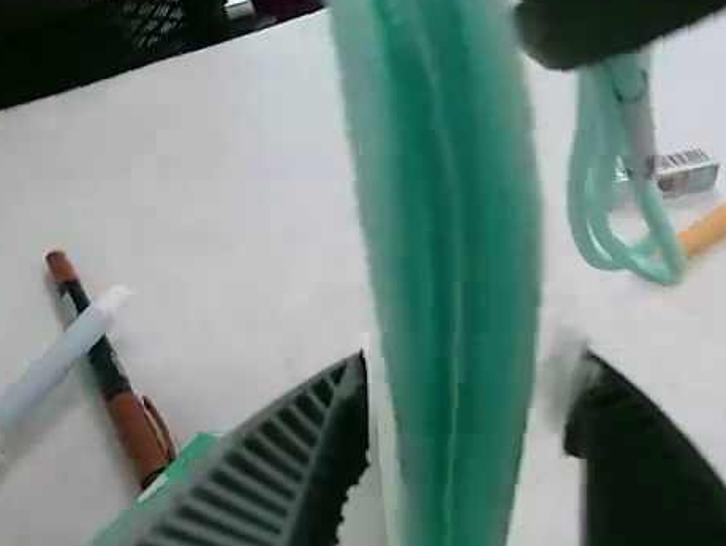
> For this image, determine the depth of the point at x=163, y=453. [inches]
Approx. 10 inches
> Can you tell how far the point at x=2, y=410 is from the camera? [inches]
Approx. 10 inches
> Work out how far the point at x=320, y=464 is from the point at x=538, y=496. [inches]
Approx. 7 inches
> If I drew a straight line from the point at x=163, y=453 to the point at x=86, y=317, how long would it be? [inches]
Approx. 3 inches
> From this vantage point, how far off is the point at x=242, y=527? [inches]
Approx. 4 inches
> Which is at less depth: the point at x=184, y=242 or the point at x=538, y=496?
The point at x=538, y=496
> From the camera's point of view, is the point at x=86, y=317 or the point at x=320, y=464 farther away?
The point at x=86, y=317
